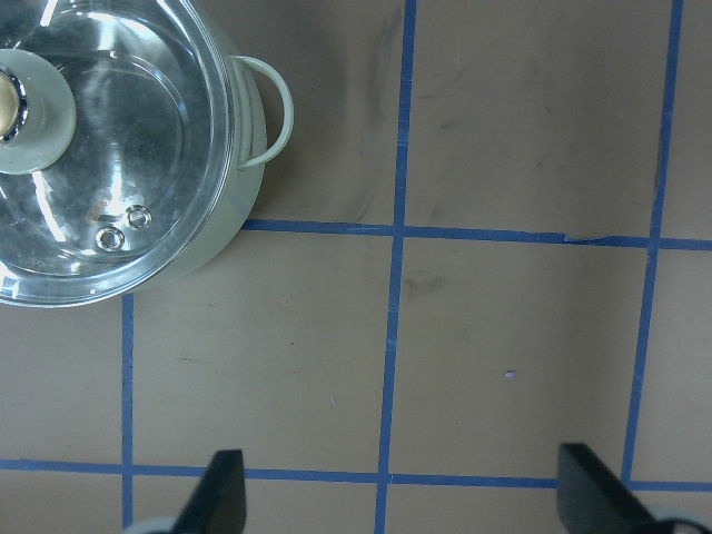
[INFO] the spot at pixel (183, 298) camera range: 19 inches.
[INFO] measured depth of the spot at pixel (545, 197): 18 inches.
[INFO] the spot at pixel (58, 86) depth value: 11 inches.
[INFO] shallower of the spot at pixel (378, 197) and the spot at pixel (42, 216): The spot at pixel (42, 216).
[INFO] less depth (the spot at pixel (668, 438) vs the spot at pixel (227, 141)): The spot at pixel (227, 141).
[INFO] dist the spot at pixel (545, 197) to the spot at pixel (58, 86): 15 inches.
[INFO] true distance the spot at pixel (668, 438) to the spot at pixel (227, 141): 19 inches.
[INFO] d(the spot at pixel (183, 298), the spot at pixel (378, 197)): 8 inches.
